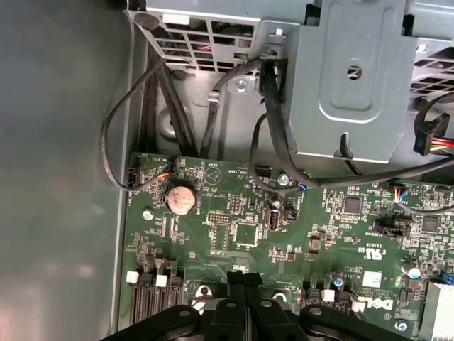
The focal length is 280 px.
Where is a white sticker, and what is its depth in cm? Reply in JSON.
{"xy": [372, 278], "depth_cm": 20.5}
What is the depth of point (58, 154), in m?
0.122
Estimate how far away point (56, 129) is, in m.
0.119
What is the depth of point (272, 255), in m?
0.205
